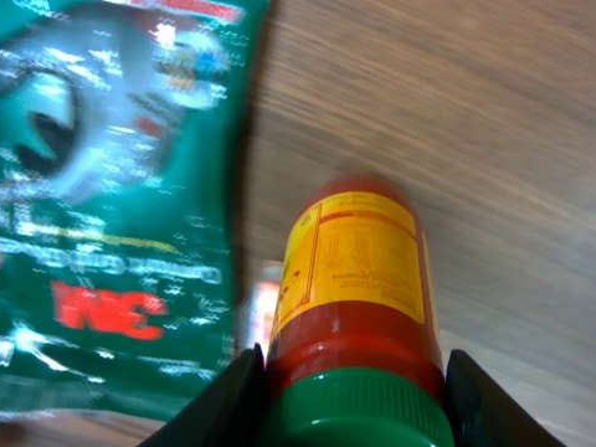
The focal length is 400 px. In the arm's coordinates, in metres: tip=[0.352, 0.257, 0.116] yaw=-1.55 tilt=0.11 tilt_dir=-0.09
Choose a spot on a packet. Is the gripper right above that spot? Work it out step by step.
Packet: pixel (107, 81)
Spot straight below the gripper: (354, 213)
Offset right in the image ≈ -0.109 m
Offset up in the image ≈ 0.066 m
Image right, in the arm's axes = (cos(yaw), sin(yaw)) = (cos(-1.55), sin(-1.55)) = (0.021, -1.000)
Image up, in the arm's axes = (-sin(yaw), cos(yaw)) = (1.000, 0.021)
Move = offset right · image right + offset up · image up = -0.109 · (0.021, -1.000) + 0.066 · (1.000, 0.021) = (0.064, 0.110) m
Target = tip + move = (0.352, 0.257) + (0.064, 0.110) = (0.416, 0.367) m
Distance to move = √(0.064² + 0.110²) = 0.127 m
Lined up (within 0.02 m)? 0.127 ≥ 0.02, so no
